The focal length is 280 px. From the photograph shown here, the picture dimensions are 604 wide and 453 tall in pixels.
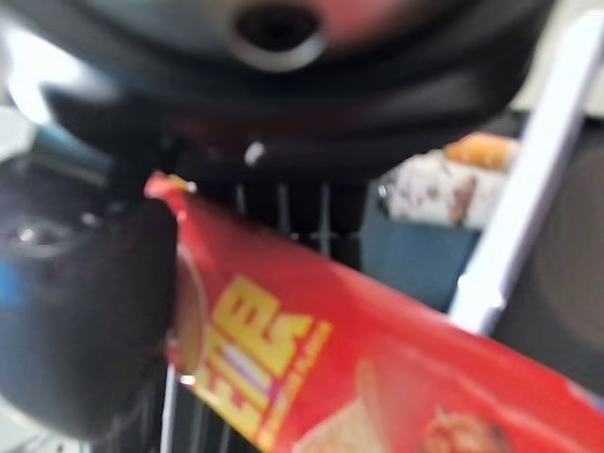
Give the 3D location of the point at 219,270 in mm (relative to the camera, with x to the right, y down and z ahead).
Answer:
(-26, 11, 89)

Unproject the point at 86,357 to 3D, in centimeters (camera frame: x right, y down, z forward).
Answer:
(-5.1, 2.9, 6.8)

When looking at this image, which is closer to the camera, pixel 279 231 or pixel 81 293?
pixel 81 293

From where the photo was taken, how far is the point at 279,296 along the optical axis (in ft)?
0.275

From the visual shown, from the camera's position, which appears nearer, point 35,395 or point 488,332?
point 35,395

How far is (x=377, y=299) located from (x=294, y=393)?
0.113ft

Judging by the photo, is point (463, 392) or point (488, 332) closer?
point (463, 392)

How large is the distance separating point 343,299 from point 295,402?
0.030 m

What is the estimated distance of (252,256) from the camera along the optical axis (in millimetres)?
90

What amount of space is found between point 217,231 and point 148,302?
0.029 meters

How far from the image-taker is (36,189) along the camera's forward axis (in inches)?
2.38

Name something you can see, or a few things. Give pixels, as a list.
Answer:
- can (377, 377)

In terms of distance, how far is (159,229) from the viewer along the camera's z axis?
0.240ft

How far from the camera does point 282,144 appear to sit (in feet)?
0.203

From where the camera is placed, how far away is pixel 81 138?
0.196 feet

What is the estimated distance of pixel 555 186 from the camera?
0.316 metres

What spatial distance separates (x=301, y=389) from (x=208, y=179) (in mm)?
62

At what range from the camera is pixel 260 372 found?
7.9 centimetres
